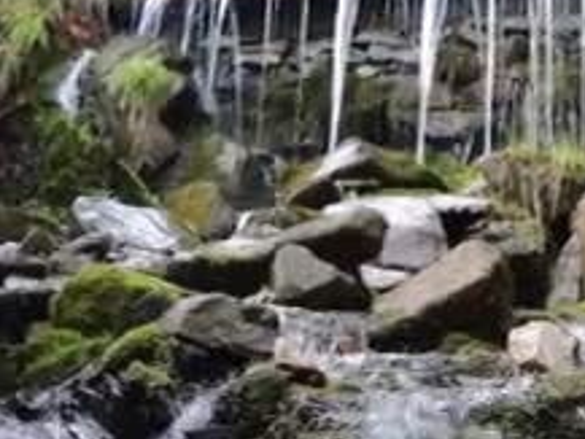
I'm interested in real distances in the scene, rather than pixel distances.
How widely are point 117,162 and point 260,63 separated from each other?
6.68 ft

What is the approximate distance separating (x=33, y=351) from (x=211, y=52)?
6.43 metres

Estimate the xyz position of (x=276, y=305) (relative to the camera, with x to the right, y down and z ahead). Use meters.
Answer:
(-0.07, 0.39, 5.83)

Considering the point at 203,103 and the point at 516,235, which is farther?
the point at 203,103

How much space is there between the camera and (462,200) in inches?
286

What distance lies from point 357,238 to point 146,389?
2320 millimetres

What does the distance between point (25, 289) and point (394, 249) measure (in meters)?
1.97

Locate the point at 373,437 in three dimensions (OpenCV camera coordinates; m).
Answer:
(0.25, 0.68, 3.95)

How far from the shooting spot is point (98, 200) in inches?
338

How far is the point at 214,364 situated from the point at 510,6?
6.55 metres

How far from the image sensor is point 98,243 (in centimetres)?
693

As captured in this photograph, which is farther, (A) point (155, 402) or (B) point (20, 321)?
(B) point (20, 321)

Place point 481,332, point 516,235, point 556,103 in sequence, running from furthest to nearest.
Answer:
point 556,103, point 516,235, point 481,332

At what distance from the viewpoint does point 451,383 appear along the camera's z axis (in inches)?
176

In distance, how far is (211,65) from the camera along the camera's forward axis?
35.9 feet

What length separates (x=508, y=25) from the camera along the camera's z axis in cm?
1038

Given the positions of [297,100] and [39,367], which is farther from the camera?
[297,100]

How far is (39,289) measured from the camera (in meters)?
5.54

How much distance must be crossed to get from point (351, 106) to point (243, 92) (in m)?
0.94

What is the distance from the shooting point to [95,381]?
4.42 metres

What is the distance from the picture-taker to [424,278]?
5.57 meters

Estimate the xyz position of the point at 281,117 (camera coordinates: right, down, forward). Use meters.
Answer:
(-0.09, -0.85, 10.70)

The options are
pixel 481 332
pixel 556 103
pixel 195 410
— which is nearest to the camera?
pixel 195 410
